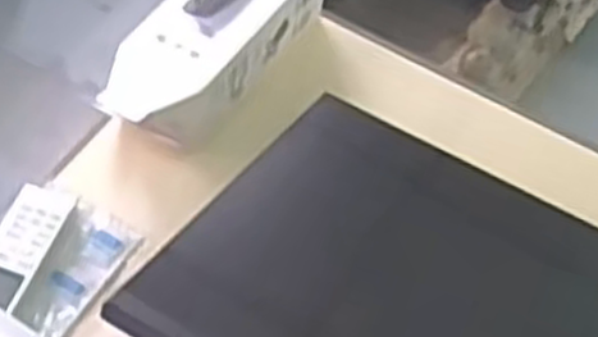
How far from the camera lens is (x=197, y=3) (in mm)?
846

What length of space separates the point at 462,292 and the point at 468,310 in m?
0.045

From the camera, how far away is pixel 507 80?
1725 millimetres

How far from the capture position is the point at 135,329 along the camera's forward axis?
67.5cm

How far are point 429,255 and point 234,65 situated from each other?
1747mm

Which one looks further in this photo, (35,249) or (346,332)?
(346,332)

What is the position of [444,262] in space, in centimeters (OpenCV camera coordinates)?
(36.0, 23.0, 251.6)

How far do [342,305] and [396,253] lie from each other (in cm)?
18.7

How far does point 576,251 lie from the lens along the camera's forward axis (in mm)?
2447

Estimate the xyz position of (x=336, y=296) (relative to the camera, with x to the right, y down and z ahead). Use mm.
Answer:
(92, 318, 2538)

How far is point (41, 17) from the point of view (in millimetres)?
823

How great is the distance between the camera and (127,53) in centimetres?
81.1

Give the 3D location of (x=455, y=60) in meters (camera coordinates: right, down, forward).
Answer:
(0.251, -0.173, 1.628)

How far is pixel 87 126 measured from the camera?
866 millimetres

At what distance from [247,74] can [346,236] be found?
168.9cm

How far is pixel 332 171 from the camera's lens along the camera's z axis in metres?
2.487

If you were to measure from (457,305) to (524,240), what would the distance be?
0.228 meters

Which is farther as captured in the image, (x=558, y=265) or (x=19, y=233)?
(x=558, y=265)

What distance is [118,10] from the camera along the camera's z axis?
83.4 centimetres

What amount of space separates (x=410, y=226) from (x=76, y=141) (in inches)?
67.81

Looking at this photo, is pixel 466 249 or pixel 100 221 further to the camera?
pixel 466 249
